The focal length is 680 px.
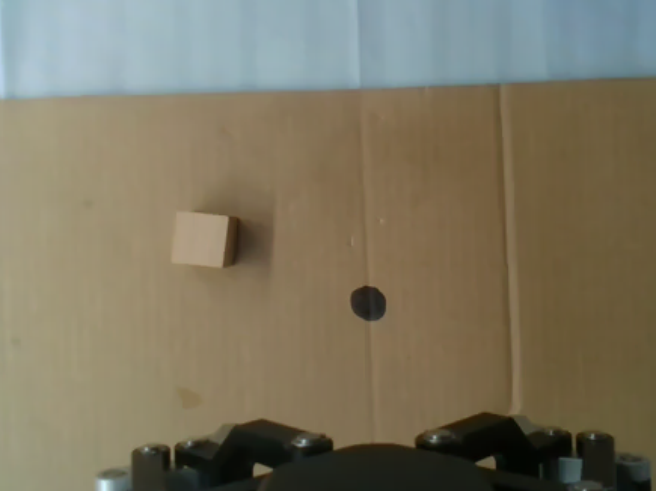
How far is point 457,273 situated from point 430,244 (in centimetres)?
2.4

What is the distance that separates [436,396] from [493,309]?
0.064 metres

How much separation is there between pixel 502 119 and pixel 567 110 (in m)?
0.040

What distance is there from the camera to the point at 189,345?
0.422 metres

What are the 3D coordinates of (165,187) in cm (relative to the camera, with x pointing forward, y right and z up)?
(42.2, -9.8, 3.5)

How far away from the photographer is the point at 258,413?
419 mm

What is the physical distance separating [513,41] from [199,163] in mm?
207

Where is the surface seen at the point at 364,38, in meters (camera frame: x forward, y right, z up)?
(0.418, 0.022, 0.128)

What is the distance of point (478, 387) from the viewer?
410 mm

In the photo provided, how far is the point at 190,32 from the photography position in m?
0.425

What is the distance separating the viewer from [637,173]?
0.403 meters

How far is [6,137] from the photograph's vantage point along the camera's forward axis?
428 mm

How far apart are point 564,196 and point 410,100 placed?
11.1cm

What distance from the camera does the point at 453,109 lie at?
41.1cm

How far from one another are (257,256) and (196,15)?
0.152 m

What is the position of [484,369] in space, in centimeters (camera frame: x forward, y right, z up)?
(40.9, 9.5, -7.6)

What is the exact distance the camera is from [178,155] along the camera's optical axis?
422 mm

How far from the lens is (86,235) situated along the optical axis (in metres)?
0.425
